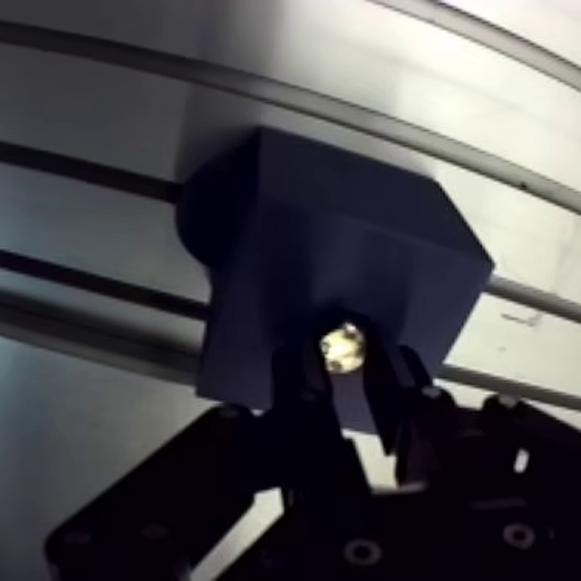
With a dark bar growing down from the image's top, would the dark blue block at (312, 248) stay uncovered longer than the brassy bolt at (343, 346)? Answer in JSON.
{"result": "no"}

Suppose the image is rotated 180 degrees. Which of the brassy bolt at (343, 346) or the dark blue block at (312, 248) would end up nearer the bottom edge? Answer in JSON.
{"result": "the dark blue block"}

